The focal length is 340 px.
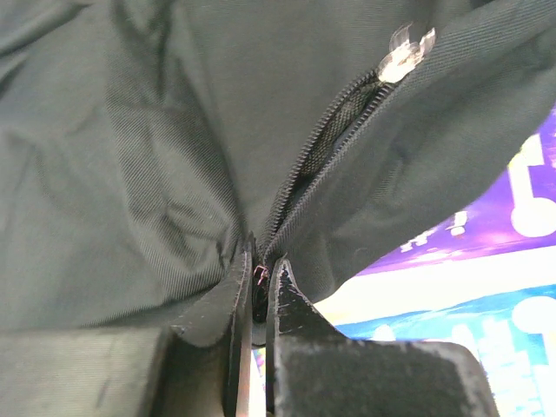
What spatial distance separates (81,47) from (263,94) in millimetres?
116

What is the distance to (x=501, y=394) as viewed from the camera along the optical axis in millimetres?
204

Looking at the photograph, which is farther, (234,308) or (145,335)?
(234,308)

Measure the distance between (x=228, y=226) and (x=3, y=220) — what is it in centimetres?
16.3

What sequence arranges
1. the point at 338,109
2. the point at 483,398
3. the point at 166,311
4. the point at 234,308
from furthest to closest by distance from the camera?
the point at 166,311, the point at 338,109, the point at 234,308, the point at 483,398

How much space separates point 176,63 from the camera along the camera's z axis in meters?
0.199

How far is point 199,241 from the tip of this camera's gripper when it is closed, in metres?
0.044

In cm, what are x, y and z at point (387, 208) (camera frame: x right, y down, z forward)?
(5.1, -0.2, 16.6)

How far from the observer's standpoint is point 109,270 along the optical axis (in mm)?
187

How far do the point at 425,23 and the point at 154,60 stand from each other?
0.159 metres

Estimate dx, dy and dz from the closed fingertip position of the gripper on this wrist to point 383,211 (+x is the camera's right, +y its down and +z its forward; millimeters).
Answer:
(57, -24, 18)

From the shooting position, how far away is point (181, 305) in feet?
0.555

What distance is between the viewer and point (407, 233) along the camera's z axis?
0.176 meters

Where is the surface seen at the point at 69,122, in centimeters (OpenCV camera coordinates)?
(-13.0, -5.4, 20.2)

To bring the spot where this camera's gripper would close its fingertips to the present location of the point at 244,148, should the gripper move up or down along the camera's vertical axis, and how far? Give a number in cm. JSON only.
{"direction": "up", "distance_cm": 6.1}

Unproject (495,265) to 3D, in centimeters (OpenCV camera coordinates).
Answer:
(13.4, 3.4, 21.2)

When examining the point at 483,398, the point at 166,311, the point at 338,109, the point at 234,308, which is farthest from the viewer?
the point at 166,311

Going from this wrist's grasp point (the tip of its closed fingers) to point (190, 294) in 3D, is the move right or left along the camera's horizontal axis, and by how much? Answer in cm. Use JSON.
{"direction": "left", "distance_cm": 3.8}

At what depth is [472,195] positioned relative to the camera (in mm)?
176

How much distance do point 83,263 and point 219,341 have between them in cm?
15.7

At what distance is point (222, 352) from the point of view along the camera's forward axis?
0.254 feet

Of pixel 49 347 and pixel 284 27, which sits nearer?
pixel 49 347

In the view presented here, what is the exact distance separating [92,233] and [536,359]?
271mm

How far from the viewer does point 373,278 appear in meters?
0.225

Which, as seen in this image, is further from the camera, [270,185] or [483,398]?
[270,185]

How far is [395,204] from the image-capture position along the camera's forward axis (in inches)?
6.54

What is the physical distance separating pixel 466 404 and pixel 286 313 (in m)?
0.060
